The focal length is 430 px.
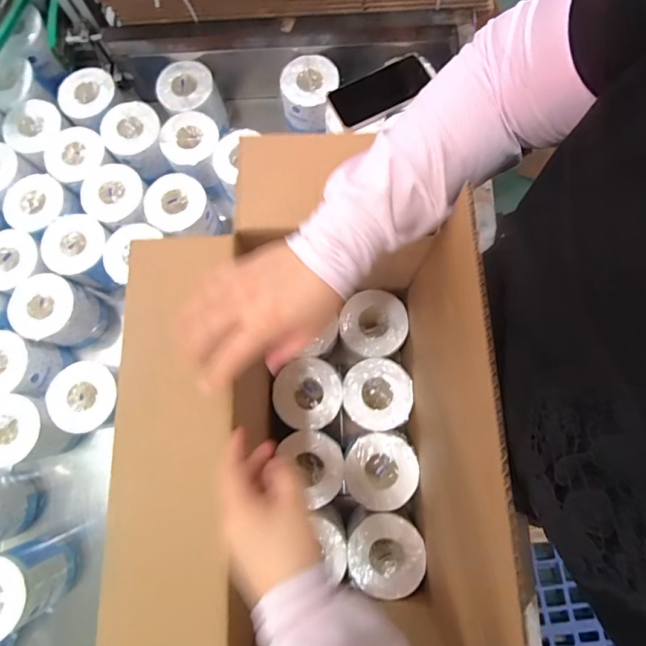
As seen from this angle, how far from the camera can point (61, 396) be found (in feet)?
1.994

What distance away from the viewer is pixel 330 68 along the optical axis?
679mm

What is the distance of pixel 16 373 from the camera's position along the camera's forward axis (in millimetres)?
622

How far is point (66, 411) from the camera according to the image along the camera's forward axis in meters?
0.602

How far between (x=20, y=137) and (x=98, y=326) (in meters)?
0.336

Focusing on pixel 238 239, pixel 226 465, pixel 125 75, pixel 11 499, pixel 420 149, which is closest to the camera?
pixel 420 149

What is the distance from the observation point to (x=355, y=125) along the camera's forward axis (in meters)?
0.646

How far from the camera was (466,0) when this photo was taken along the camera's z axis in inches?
24.62

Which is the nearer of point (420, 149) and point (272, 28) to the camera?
point (420, 149)

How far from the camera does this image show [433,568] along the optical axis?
564 mm

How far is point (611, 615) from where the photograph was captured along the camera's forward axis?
0.193 m

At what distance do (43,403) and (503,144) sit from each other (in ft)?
2.205

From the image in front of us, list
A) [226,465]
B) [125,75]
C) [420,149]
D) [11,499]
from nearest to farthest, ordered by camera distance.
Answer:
1. [420,149]
2. [226,465]
3. [11,499]
4. [125,75]

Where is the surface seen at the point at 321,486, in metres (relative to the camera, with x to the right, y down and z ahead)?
(-0.002, 0.211, 0.568)

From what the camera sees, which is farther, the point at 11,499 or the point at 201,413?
the point at 11,499

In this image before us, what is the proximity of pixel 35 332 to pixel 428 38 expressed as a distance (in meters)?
0.751

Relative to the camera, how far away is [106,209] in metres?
0.654

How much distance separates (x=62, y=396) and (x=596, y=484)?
2.107ft

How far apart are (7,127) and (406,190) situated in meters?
0.730

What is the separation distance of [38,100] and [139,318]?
55.9 centimetres

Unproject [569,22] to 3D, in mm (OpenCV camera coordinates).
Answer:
(151, -185, 253)

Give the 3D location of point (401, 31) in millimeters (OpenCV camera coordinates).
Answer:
(123, -459, 647)

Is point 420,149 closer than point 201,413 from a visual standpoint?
Yes
